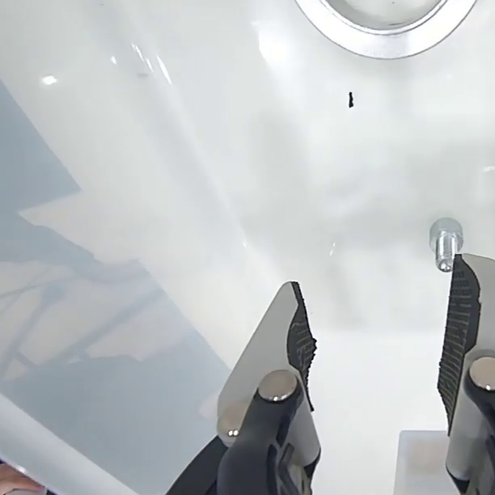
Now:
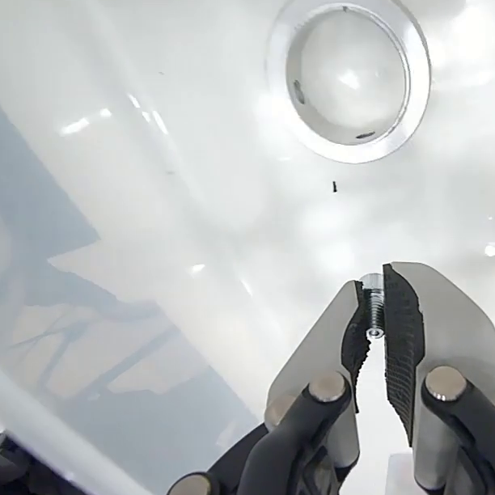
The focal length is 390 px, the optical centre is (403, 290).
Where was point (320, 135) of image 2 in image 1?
[338, 15]
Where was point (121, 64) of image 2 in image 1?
out of view
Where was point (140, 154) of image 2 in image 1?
[103, 47]
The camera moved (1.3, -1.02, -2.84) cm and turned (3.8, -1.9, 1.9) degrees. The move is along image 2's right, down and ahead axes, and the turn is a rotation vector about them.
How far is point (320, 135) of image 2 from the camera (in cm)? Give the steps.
Same point in image 1: (338, 15)
Lens distortion: too large to triangulate
Depth by eye: about 12.7 cm
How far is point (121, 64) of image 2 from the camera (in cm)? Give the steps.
Same point in image 1: out of view, so can't triangulate
Depth by eye: about 12.8 cm
